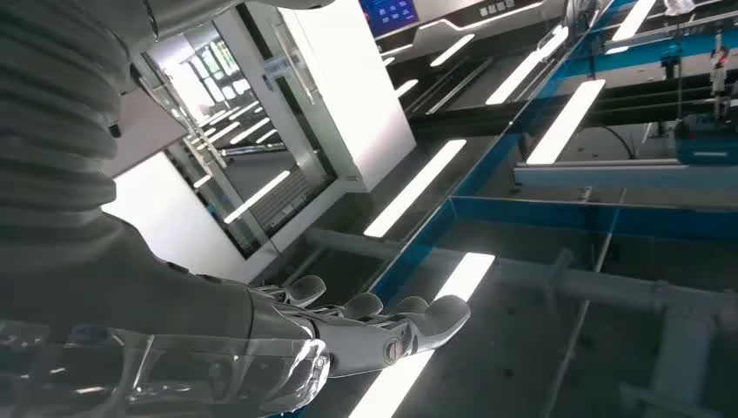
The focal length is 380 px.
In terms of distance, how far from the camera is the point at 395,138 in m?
4.245

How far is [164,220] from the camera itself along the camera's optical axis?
3.068 metres

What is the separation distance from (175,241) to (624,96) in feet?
13.478

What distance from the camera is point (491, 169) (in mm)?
3167

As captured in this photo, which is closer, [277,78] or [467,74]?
[277,78]

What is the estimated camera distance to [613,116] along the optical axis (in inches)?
126.55

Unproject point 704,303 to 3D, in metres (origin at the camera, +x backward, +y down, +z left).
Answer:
(-1.673, 0.405, -1.513)

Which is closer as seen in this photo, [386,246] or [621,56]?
[386,246]

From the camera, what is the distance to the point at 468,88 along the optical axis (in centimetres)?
649.5

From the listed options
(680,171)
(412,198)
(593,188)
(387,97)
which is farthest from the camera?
(387,97)

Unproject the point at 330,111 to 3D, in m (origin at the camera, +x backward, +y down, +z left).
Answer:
(-3.522, -0.954, 0.358)

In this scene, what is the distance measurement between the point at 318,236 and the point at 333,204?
578mm

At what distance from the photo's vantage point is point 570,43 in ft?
15.750

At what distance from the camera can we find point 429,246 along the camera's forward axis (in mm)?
2643

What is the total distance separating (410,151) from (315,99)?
1412 mm

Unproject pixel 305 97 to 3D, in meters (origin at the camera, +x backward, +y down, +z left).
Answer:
(-3.621, -1.125, 0.612)

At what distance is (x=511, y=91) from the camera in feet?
14.678

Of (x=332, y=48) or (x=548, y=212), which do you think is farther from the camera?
(x=332, y=48)

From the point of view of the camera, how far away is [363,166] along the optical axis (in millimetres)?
3889

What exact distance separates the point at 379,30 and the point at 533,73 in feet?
14.449

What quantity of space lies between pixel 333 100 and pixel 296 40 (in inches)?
24.10

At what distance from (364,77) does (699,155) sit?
2.816 m

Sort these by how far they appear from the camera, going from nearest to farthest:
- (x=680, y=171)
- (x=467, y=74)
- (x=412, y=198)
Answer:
(x=680, y=171)
(x=412, y=198)
(x=467, y=74)
